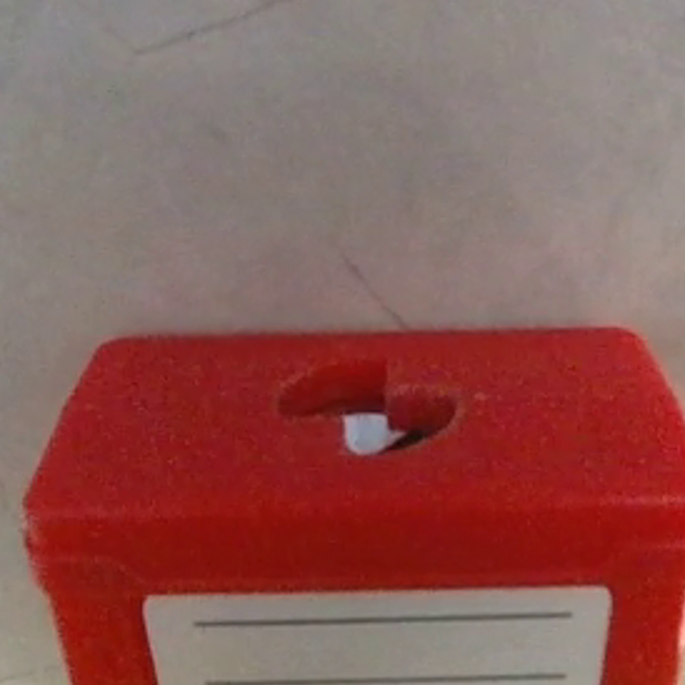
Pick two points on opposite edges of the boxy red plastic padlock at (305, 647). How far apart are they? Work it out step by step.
True size: about 3.6 cm
Endpoints: (63, 647), (678, 647)
Size in the image = 678 - 63 = 615 px
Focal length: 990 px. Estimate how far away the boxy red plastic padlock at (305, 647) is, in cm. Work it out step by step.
Depth = focal length * true size / size in the image = 990 * 3.6 / 615 = 5.8 cm
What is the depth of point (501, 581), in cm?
5.5
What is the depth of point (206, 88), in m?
0.060
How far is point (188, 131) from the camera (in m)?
0.061
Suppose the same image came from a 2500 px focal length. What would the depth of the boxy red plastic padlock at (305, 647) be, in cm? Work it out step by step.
Depth = focal length * true size / size in the image = 2500 * 3.6 / 615 = 14.6 cm
